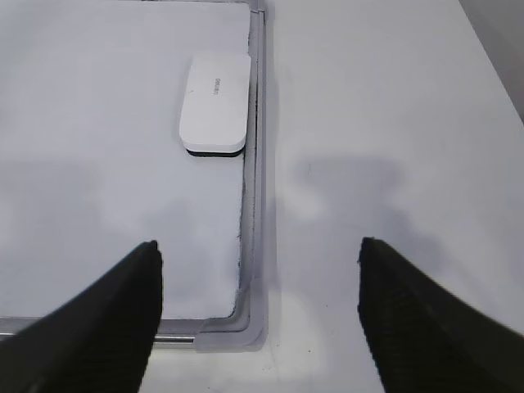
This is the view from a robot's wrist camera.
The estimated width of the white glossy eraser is 60 mm.
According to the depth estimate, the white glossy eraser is 370 mm from the camera.
